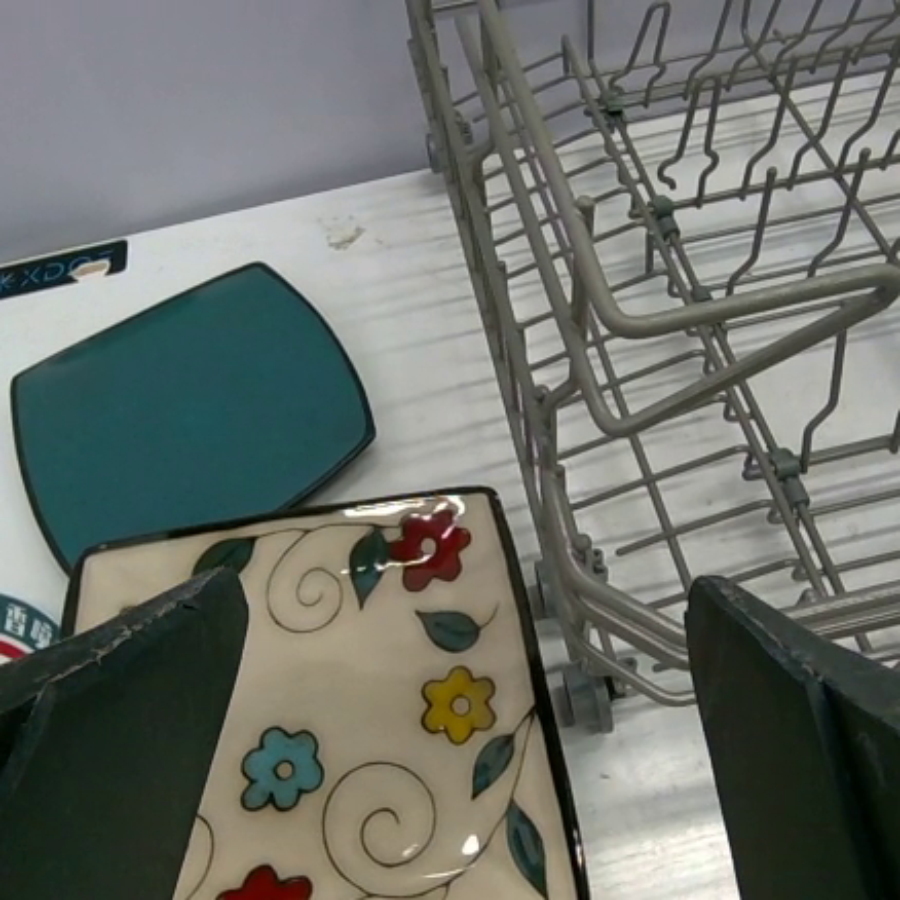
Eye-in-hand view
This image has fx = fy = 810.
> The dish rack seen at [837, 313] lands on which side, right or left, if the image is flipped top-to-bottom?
right
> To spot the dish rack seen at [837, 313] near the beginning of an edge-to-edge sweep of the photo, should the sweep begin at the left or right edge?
right
